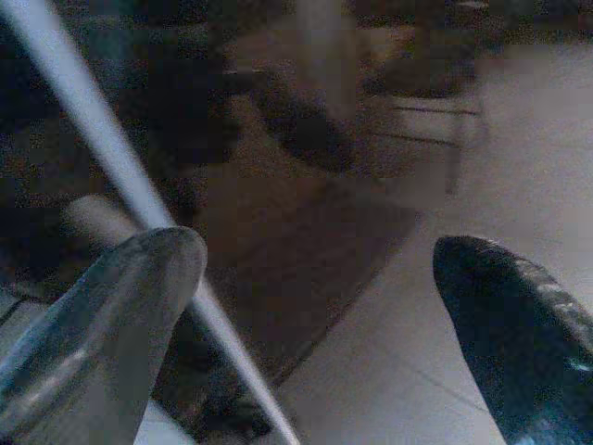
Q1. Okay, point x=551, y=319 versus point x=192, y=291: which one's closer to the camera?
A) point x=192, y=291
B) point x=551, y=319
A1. B

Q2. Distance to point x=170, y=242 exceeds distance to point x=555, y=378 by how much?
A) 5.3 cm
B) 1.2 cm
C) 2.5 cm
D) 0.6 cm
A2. C

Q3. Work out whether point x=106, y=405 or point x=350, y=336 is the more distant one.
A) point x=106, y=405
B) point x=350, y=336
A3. B

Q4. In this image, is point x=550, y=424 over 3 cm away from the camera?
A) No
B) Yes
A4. B

